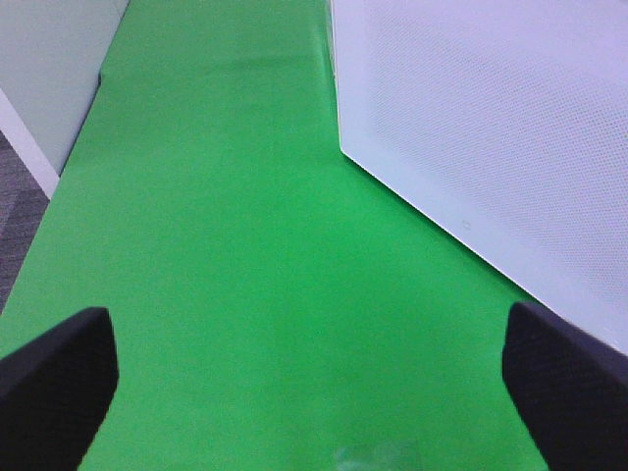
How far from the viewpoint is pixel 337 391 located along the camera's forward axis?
1.223 ft

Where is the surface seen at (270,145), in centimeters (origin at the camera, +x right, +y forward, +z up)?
(-5.3, 61.2, 8.7)

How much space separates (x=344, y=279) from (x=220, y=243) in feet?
0.451

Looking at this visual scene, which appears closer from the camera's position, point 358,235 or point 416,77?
point 416,77

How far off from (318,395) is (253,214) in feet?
0.711

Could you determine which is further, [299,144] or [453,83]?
[299,144]

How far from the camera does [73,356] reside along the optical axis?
100 mm

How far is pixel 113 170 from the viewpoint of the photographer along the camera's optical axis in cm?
61.1

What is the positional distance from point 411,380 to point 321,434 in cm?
7.9

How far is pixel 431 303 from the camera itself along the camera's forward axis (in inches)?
16.48

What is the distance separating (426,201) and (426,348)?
149 mm

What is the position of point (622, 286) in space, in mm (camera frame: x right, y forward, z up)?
(205, 323, -47)

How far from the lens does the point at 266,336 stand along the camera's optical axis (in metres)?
0.413

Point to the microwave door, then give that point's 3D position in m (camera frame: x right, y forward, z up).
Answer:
(491, 129), at (0.130, 0.355, 0.062)

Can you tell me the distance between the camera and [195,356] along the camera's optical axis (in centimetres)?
40.7

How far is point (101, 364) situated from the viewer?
0.367 feet

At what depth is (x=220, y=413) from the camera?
0.370 meters

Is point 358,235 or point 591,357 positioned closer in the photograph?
point 591,357
